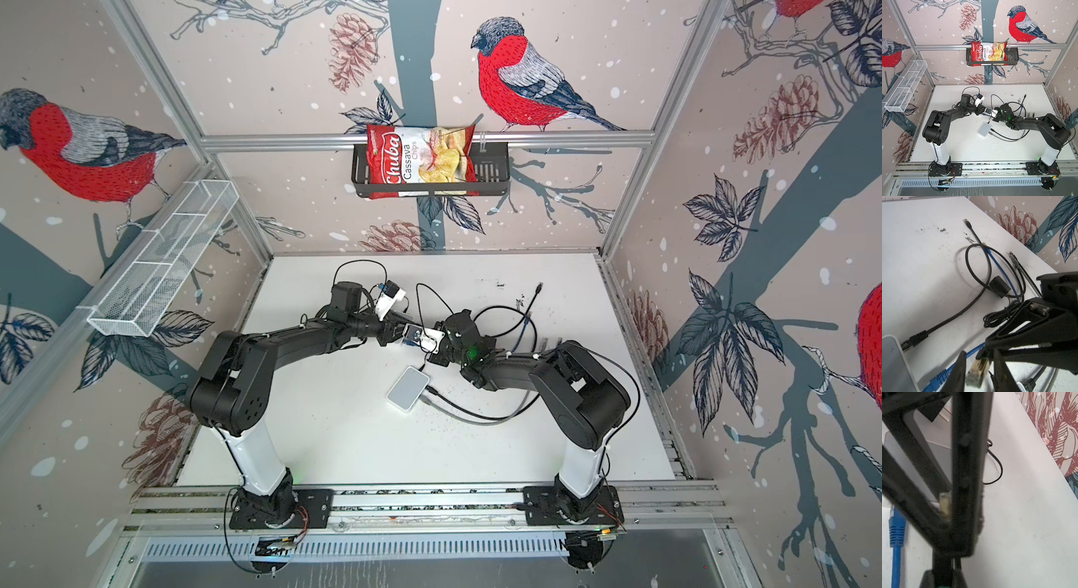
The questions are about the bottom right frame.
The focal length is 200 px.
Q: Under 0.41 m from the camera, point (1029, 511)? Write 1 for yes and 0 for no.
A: 1
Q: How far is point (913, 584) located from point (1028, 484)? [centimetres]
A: ~23.2 cm
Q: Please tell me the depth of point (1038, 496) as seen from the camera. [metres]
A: I'd estimate 0.352 m.
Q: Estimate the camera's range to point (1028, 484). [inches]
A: It's about 13.7 in away.
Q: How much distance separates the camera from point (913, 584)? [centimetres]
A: 17.5 cm.
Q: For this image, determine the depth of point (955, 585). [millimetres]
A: The depth is 86 mm.
